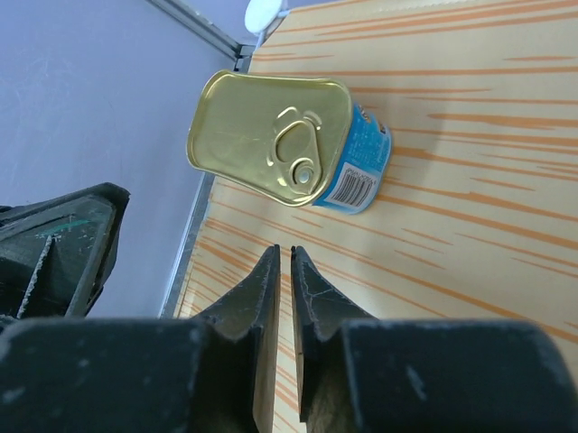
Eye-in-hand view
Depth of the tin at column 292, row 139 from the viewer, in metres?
about 0.153 metres

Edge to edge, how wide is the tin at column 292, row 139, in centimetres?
about 5.3 centimetres

